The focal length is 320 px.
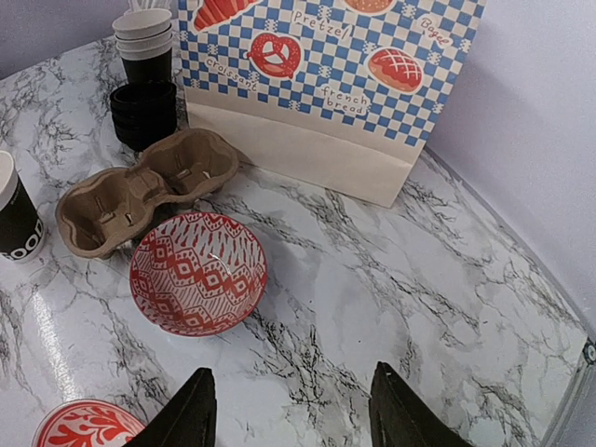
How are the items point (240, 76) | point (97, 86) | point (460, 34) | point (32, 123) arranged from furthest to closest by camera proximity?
point (97, 86), point (32, 123), point (240, 76), point (460, 34)

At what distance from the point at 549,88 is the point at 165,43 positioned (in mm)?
531

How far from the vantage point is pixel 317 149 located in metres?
0.36

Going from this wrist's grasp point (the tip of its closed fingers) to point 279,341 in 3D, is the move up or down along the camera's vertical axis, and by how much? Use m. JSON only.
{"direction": "down", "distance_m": 0.060}

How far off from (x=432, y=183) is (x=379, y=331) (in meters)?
0.25

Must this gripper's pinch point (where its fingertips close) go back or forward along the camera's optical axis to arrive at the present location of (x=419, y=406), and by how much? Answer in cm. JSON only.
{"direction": "back", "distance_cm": 2.6}

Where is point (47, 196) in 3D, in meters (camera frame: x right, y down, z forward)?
(-0.319, -0.032, 0.337)

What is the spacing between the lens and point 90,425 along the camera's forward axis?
0.19 meters

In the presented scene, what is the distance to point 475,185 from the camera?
472 mm

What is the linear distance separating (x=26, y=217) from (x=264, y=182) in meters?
0.28

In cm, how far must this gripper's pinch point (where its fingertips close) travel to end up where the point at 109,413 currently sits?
19.0

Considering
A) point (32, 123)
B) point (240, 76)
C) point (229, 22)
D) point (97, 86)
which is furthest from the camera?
point (97, 86)

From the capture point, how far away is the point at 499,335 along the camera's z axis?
314 millimetres

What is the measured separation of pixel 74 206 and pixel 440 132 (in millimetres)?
544

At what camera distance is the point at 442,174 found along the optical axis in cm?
46.2

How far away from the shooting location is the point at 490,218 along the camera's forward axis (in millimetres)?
423

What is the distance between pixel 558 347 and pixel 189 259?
0.48 m

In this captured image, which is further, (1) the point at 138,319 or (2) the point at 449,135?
(2) the point at 449,135

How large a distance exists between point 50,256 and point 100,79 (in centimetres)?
38.8

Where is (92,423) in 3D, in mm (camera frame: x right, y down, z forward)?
(-158, 161, 187)

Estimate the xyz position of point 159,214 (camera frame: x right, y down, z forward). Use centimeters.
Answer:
(-15.0, -0.8, 34.7)

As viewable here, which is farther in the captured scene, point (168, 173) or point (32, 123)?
point (32, 123)

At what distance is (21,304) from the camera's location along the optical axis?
10.00 inches

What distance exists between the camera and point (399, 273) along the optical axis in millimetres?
348

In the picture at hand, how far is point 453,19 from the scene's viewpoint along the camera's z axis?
0.686 feet

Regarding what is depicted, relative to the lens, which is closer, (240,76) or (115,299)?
(115,299)

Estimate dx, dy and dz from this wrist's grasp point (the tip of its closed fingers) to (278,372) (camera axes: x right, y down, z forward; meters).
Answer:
(-0.012, 0.085, 0.175)
